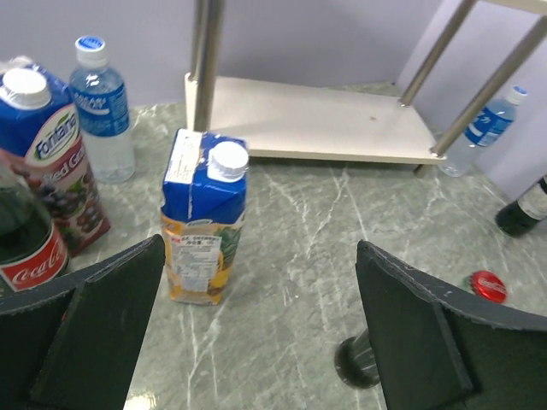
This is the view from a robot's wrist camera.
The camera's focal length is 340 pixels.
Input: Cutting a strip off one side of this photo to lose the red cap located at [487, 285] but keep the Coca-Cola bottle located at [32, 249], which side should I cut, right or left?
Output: right
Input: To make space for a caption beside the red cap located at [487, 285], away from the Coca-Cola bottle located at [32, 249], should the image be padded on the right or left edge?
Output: right
